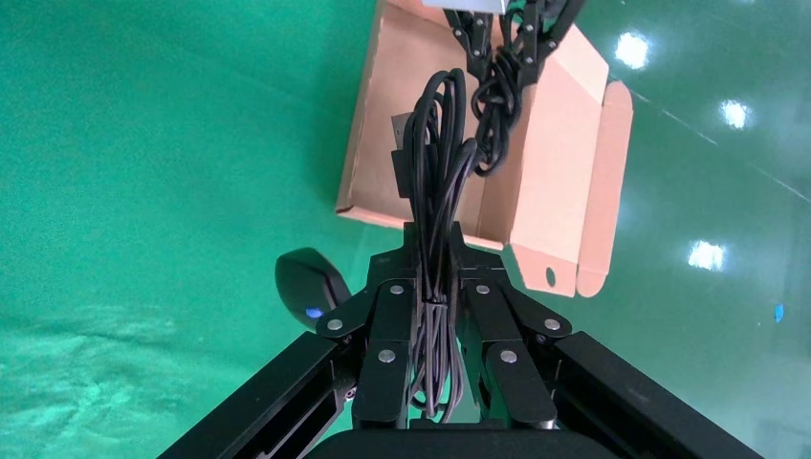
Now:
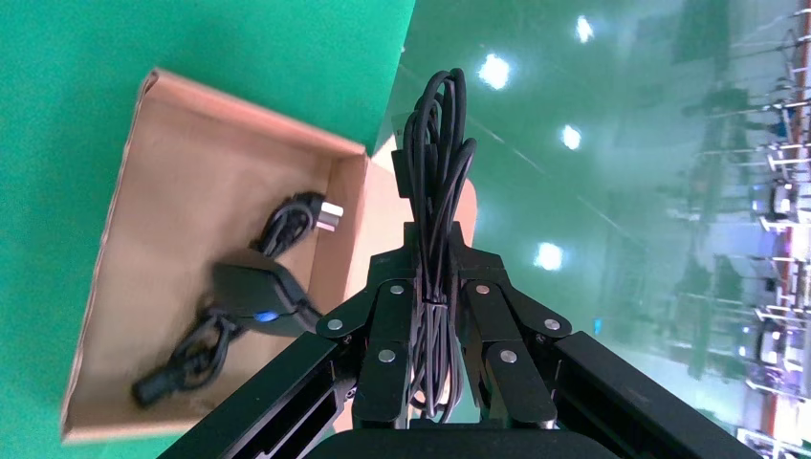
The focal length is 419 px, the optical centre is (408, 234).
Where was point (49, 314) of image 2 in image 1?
[330, 151]
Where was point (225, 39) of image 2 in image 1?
out of view
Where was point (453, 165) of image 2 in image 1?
on the gripper
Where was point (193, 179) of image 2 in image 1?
[410, 67]
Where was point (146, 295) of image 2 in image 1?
[383, 146]
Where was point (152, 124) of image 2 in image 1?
[386, 27]
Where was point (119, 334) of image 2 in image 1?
[367, 170]
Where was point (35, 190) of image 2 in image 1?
[324, 69]
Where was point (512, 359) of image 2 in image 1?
on the gripper
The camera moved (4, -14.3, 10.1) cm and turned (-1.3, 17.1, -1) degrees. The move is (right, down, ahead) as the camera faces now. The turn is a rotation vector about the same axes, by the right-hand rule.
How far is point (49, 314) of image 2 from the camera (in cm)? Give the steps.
Same point in image 1: (330, 151)
Lens distortion: small
Without the rotation = (330, 151) rotated by (1.3, -17.1, 1) degrees = (190, 129)
Disparity in y = 129 − 314 = -185 px
Pixels from centre = 129 − 234 = -105 px
Depth = (focal length × move down − pixels from centre × move ahead) ÷ disparity = (419 × (-14.3) − (-105) × 10.1) ÷ (-185) = (-5991.7 − (-1060.5)) ÷ (-185) = -4931.2 ÷ (-185) = 26.7 cm
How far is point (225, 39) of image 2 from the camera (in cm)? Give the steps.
Same point in image 1: out of view, so can't triangulate
Depth by eye ≈ 32.7 cm
